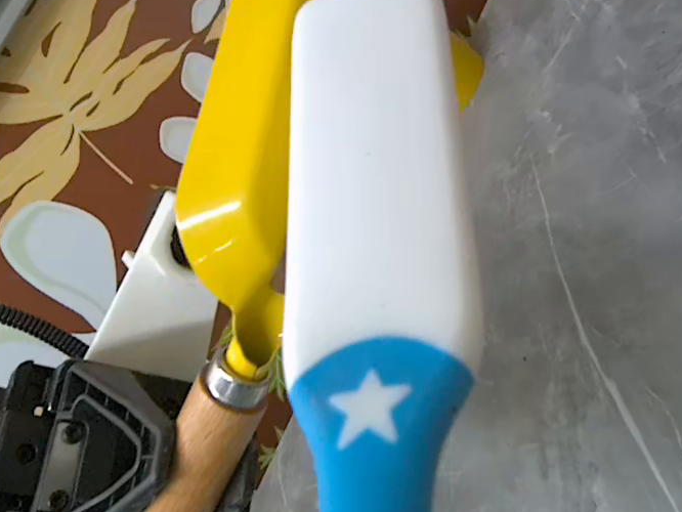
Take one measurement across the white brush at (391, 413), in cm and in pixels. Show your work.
True size ≈ 2.4 cm
Endpoints: (295, 413), (453, 414)
Apparent size = √((453 - 295)² + (414 - 413)²) = 158 px
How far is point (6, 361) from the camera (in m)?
0.630
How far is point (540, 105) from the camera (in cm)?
59.9
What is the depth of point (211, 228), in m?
0.177
